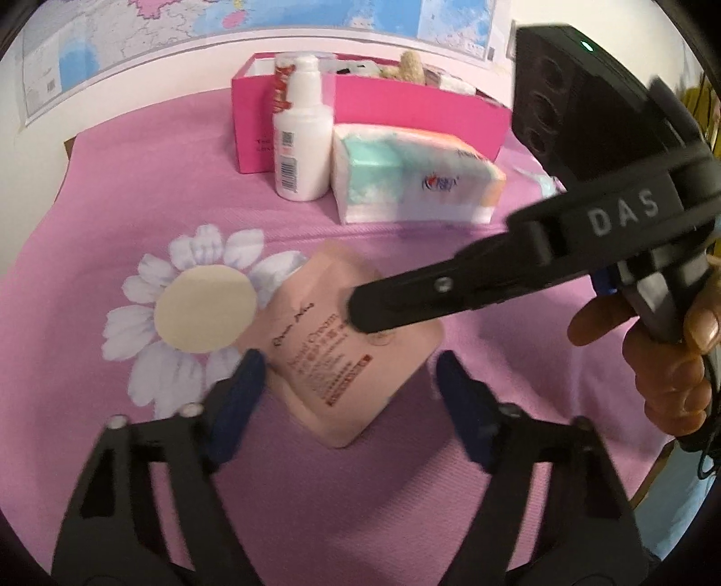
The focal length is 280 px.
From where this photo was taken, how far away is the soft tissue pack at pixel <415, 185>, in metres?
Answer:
0.182 meters
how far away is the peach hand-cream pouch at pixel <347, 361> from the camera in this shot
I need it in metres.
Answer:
0.123 meters
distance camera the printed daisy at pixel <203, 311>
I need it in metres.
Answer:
0.154 meters
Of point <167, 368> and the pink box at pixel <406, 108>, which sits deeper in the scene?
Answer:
the pink box at pixel <406, 108>
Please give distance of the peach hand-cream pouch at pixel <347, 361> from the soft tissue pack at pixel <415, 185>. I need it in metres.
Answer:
0.128 meters
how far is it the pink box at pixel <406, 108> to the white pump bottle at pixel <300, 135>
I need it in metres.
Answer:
0.109 meters
